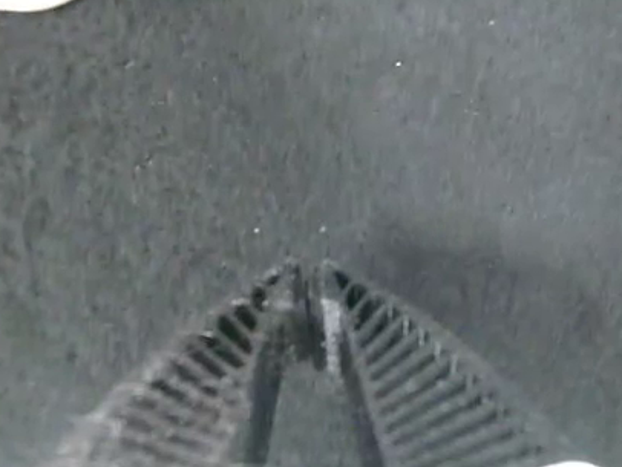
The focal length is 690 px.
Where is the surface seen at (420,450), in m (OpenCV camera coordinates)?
(0.014, 0.027, 0.088)

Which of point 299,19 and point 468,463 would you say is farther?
point 299,19

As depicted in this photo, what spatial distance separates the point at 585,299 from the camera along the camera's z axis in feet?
0.54

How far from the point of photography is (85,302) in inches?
6.17

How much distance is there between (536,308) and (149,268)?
0.294ft

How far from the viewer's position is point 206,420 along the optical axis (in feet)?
0.31

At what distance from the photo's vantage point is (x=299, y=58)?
0.16m

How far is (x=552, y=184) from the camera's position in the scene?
0.16 m

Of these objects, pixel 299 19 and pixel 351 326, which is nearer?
pixel 351 326

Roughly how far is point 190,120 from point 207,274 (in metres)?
0.04

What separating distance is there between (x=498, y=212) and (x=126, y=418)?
0.10 metres

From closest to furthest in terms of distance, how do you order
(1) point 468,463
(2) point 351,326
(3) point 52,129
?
(1) point 468,463, (2) point 351,326, (3) point 52,129

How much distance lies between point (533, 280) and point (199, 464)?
0.333 feet

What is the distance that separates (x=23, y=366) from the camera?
0.16 m

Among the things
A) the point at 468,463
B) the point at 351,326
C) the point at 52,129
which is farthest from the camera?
the point at 52,129

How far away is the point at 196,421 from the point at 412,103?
0.10m

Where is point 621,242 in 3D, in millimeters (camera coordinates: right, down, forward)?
(75, 2, 164)

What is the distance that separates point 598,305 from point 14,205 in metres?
0.14

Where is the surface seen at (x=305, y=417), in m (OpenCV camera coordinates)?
(-0.001, 0.041, 0.158)

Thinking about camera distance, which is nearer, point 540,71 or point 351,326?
point 351,326

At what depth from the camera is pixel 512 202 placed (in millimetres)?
163

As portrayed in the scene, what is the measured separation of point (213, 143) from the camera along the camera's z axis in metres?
0.16

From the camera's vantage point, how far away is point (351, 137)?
16.2cm
